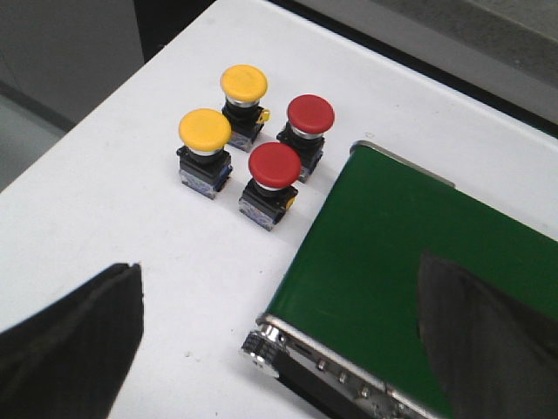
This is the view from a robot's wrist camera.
Prompt: Does the yellow button at pixel (x=242, y=80) need to move down or up in the image so that it reaches the red button at pixel (x=274, y=163)?
A. up B. down
Response: B. down

Prompt: With fingers that open to 1in, is the red button at pixel (x=274, y=163) too wide for the gripper to close around it?
A. No B. Yes
Response: B. Yes

Prompt: Is the yellow button at pixel (x=242, y=80) over 3in wide?
A. No B. Yes
Response: A. No

